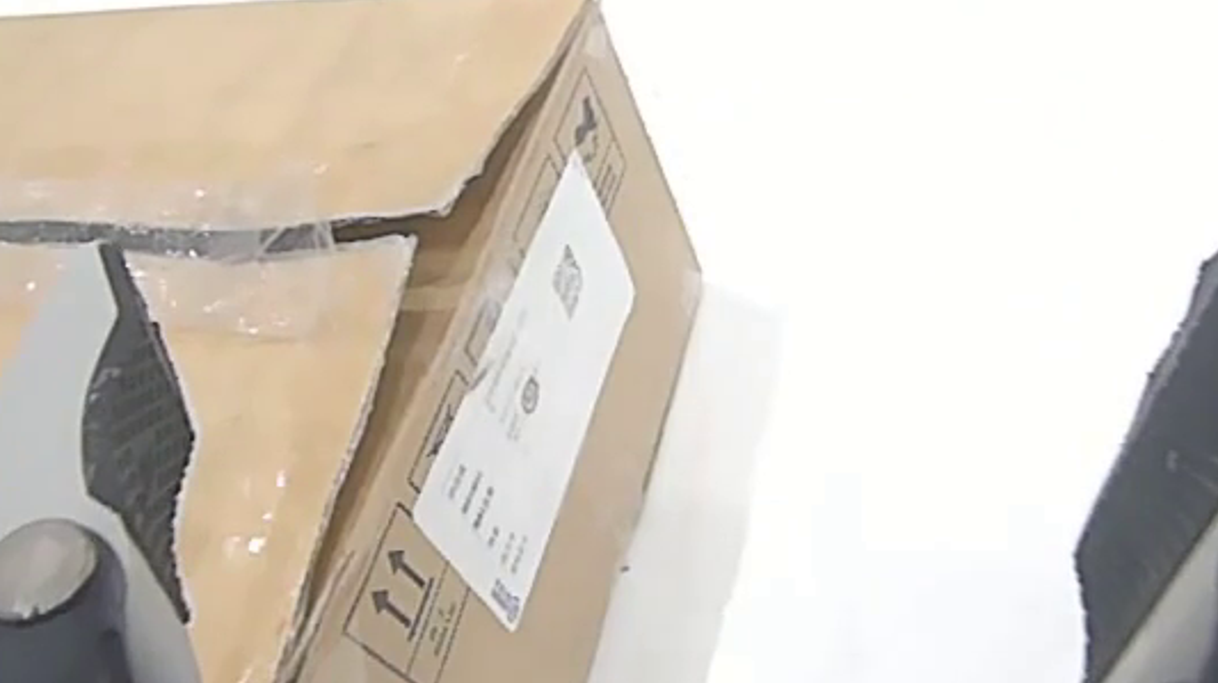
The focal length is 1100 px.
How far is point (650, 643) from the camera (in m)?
0.384
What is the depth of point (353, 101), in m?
0.353
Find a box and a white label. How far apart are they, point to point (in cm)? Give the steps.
Box: at (405, 236), depth: about 30.6 cm
White label: at (506, 453), depth: about 31.8 cm
Offset across the image: about 6.8 cm
Depth offset = 31.8 - 30.6 = 1.2 cm
Total distance = sqrt(offset across the image^2 + depth offset^2) = sqrt(6.8^2 + 1.2^2) = 6.9 cm
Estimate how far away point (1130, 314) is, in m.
0.418
